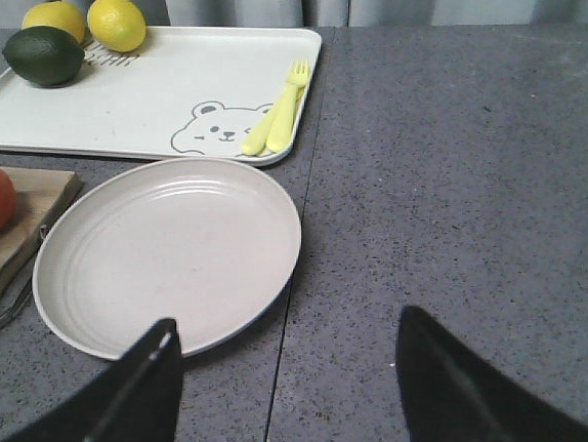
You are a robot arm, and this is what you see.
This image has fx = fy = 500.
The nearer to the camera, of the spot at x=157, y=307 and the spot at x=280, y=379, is the spot at x=280, y=379.
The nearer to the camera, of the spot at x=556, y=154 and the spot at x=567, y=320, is the spot at x=567, y=320.
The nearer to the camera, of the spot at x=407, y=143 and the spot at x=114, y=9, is the spot at x=407, y=143.
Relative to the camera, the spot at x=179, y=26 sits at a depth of 690mm.
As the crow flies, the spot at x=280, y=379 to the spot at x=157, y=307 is 108mm.
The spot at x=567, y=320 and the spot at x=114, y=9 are 584mm apart.
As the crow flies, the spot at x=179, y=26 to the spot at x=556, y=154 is 505mm.
